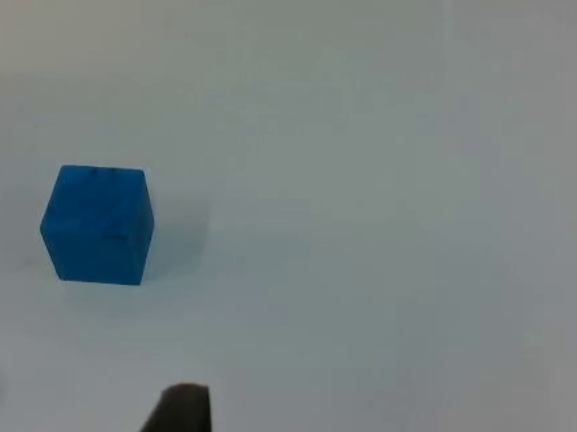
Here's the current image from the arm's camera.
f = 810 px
Say which is more distant from the camera: the large blue block at 97,223 or the point at 575,28.
the point at 575,28
How far away from the viewer does the point at 524,88 sit? Answer in cm. Roughly is fine.
about 58 centimeters
What's the range from the camera to the point at 211,3? Answer in cm. Roughly is fine.
about 65 centimeters
